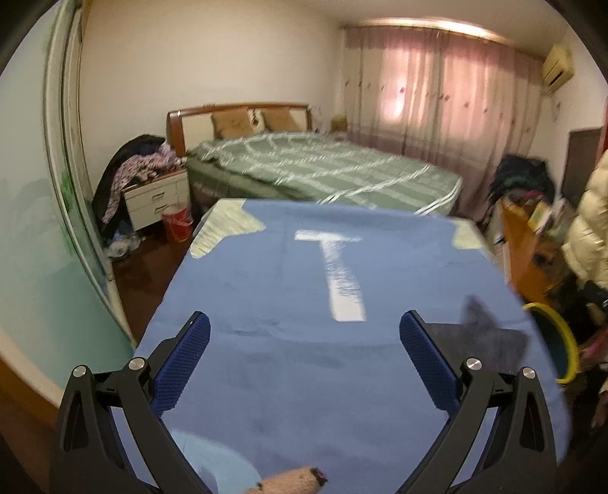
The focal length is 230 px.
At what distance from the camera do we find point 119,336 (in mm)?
779

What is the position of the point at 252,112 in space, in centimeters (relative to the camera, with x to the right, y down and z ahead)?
(-55.5, -153.4, 222.4)

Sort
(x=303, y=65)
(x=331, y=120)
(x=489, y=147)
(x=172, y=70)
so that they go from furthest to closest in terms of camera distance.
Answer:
(x=331, y=120), (x=303, y=65), (x=489, y=147), (x=172, y=70)

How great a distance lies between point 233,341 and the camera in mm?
239

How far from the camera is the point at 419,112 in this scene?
238.4 cm

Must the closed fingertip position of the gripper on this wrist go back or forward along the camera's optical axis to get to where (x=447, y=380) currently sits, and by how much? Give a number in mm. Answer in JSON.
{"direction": "back", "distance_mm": 70}

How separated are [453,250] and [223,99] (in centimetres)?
251.3

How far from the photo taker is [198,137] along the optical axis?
1.933m

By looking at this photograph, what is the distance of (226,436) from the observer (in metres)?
0.150

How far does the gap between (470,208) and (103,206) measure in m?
3.837

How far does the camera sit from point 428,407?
0.173m

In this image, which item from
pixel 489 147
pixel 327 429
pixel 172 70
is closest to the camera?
pixel 327 429

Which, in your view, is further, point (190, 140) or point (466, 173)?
point (466, 173)

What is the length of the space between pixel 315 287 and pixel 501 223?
1.671 m

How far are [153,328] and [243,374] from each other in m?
0.130

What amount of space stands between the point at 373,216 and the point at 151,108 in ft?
7.252

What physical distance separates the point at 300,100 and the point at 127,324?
10.233ft

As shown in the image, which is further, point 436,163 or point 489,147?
point 436,163

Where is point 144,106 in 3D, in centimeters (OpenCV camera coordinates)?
(-141.5, -129.8, 144.4)

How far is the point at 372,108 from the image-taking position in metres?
2.789

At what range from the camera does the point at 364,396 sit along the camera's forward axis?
0.191m

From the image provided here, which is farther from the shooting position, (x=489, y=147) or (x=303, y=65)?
(x=303, y=65)

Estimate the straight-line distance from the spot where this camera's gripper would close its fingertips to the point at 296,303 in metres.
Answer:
0.167

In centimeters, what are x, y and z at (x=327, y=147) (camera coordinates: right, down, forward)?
(26.4, -107.7, 225.9)

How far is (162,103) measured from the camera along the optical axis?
1556mm

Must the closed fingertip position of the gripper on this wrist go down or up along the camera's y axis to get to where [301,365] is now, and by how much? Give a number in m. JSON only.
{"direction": "down", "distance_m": 0.083}

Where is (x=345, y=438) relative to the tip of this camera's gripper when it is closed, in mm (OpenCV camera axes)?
(39, 131, 25)
